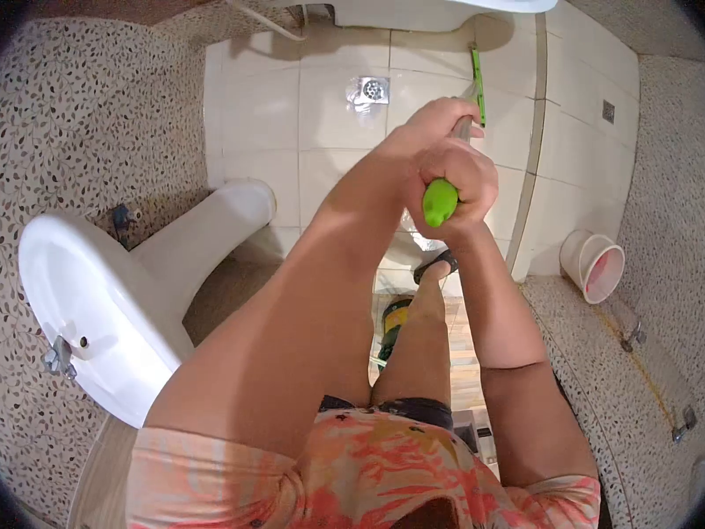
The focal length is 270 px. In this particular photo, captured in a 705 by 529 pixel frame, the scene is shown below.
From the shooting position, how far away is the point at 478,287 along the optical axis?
25.7 cm

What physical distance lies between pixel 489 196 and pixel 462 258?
0.081 m

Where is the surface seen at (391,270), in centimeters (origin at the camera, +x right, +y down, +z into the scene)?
(15.9, 2.4, 109.0)

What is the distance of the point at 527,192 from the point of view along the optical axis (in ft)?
2.769

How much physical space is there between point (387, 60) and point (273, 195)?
0.636 metres

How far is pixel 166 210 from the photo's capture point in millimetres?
714

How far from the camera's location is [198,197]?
889mm

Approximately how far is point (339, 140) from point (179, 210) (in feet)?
2.007

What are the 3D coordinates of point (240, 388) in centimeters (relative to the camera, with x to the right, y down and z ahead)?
(-5.7, 6.3, 11.9)

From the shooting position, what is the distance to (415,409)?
1.501ft

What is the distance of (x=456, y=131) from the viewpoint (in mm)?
301

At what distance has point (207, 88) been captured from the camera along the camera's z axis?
29.84 inches

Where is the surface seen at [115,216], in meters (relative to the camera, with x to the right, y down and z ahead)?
(-0.615, -0.127, 0.489)

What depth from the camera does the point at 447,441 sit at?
216mm

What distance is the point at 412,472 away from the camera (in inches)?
6.09
